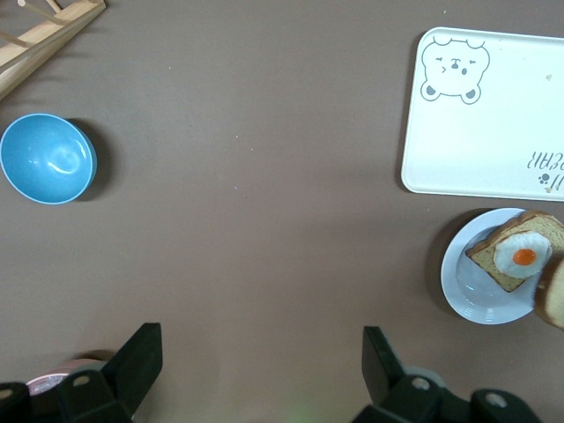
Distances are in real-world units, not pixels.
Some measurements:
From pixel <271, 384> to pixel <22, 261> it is 504 mm.
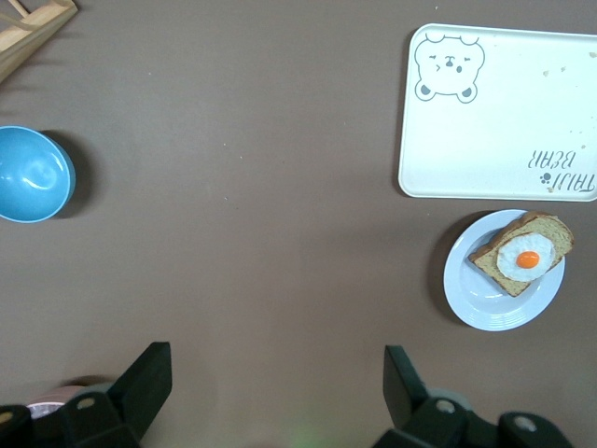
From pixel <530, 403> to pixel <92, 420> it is 861 mm.
